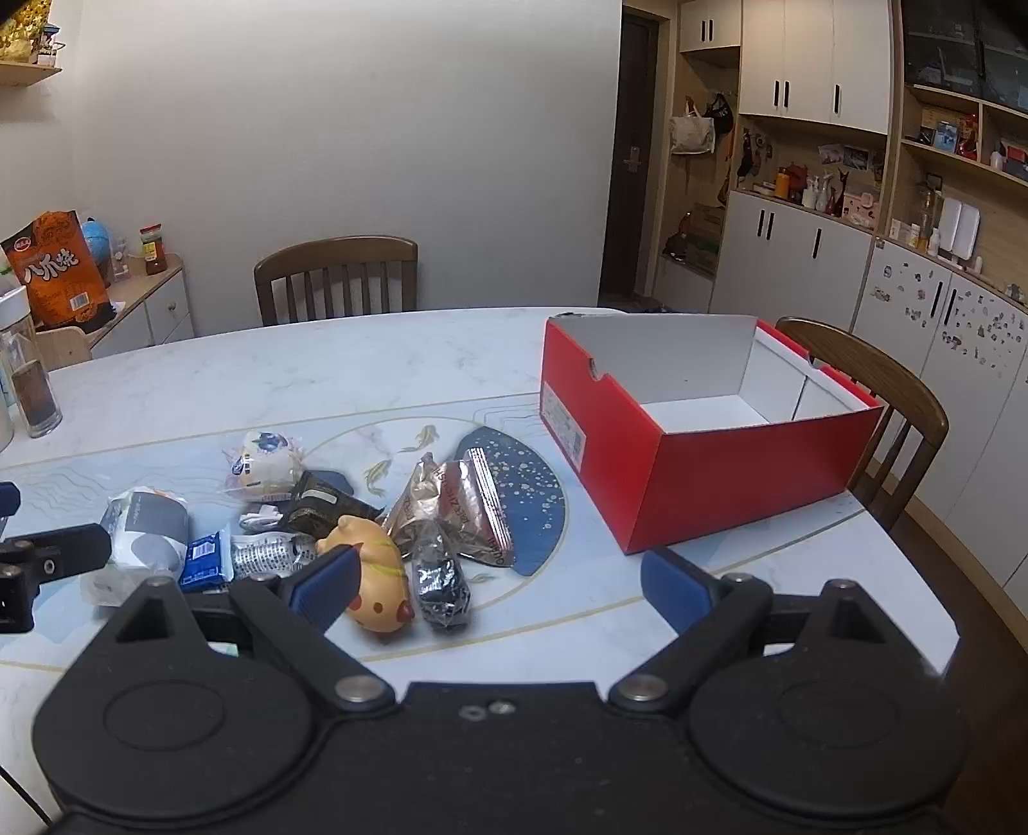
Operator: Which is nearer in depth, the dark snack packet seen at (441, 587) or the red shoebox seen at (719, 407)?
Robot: dark snack packet
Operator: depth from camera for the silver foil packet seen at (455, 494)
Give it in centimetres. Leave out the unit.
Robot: 33.2
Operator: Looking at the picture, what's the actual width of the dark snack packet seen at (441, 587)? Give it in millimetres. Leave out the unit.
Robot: 31
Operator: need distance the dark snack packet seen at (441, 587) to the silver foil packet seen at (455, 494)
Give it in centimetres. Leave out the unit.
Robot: 7.5
